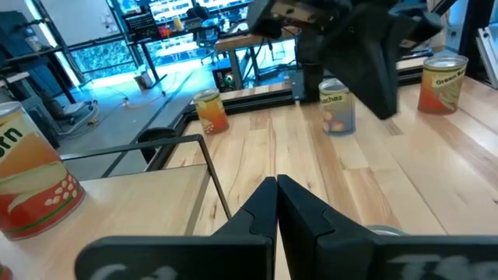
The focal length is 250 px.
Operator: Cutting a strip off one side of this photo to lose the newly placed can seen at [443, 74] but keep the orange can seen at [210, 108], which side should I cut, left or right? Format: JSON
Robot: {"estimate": "right"}
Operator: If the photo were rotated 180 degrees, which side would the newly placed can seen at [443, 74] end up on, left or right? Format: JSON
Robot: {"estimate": "left"}
